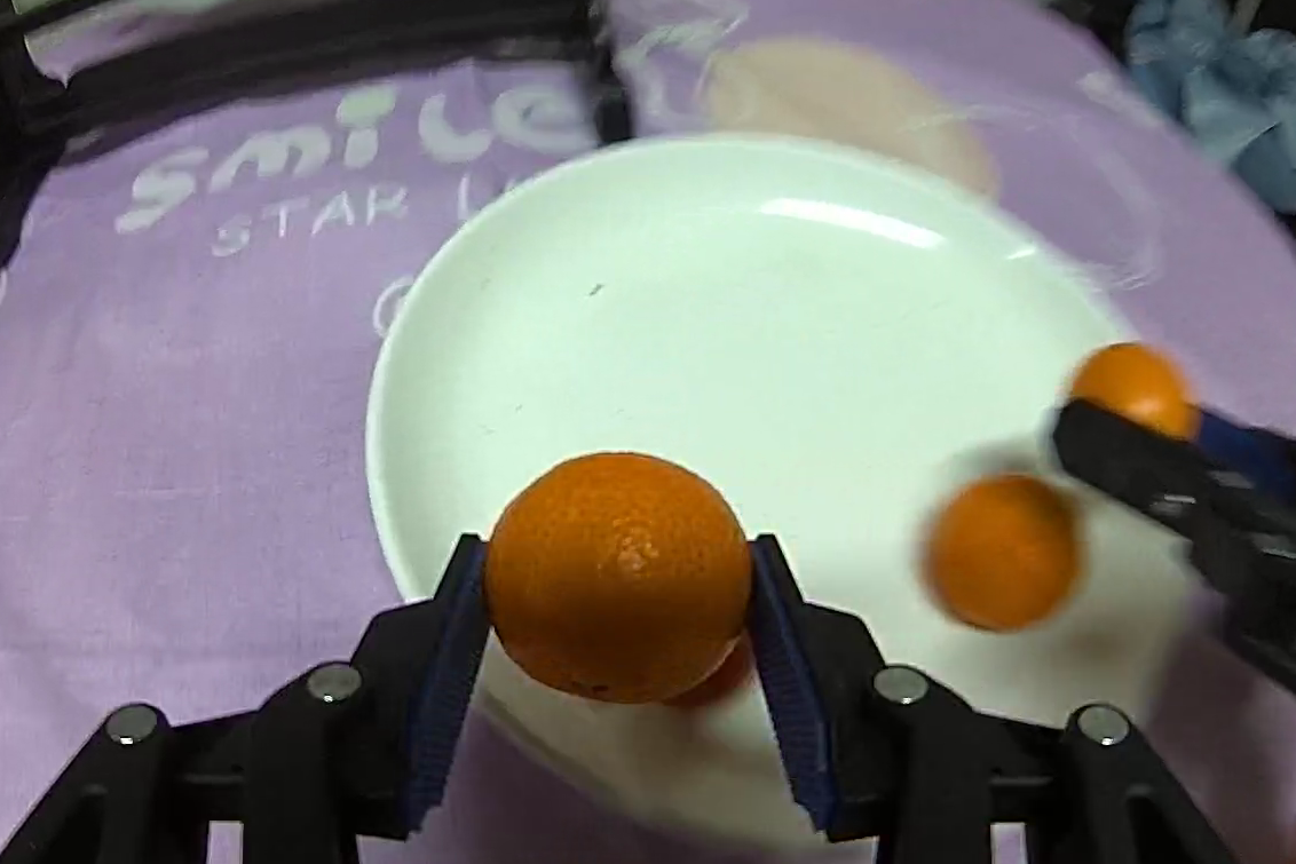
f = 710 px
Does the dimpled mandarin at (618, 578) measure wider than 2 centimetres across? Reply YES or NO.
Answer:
YES.
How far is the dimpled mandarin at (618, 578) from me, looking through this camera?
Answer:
101 millimetres.
